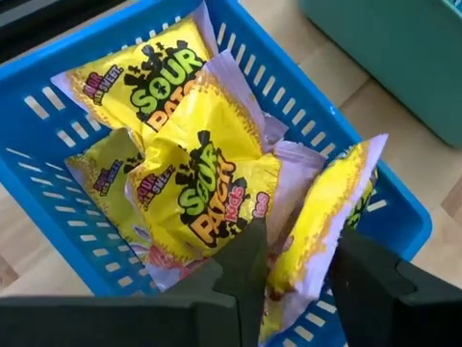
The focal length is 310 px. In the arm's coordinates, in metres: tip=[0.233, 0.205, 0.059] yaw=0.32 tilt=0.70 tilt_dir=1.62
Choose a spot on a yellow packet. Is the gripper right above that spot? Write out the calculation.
Yellow packet: at (328, 226)
Spot straight below the gripper: (297, 230)
Error right in the image ~ 0.002 m
Error up in the image ~ -0.003 m
Image right, in the arm's axes = (cos(yaw), sin(yaw)) = (cos(0.32), sin(0.32)) = (0.949, 0.315)
Image up, in the arm's axes = (-sin(yaw), cos(yaw)) = (-0.315, 0.949)
Move = error right * image right + error up * image up = 0.002 * (0.949, 0.315) + (-0.003) * (-0.315, 0.949) = (0.003, -0.002) m
Target = tip + move = (0.233, 0.205) + (0.003, -0.002) = (0.236, 0.203) m
Length of the move = sqrt(0.003**2 + (-0.002)**2) = 0.004 m
Lined up (within 0.02 m)? 0.004 < 0.02, so yes
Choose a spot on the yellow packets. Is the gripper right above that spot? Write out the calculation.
Yellow packets: at (199, 173)
Spot straight below the gripper: (297, 230)
Error right in the image ~ -0.035 m
Error up in the image ~ 0.018 m
Image right, in the arm's axes = (cos(yaw), sin(yaw)) = (cos(0.32), sin(0.32)) = (0.949, 0.315)
Image up, in the arm's axes = (-sin(yaw), cos(yaw)) = (-0.315, 0.949)
Move = error right * image right + error up * image up = -0.035 * (0.949, 0.315) + 0.018 * (-0.315, 0.949) = (-0.039, 0.006) m
Target = tip + move = (0.233, 0.205) + (-0.039, 0.006) = (0.194, 0.211) m
Length of the move = sqrt((-0.039)**2 + 0.006**2) = 0.039 m
Lined up (within 0.02 m)? 0.039 >= 0.02, so no
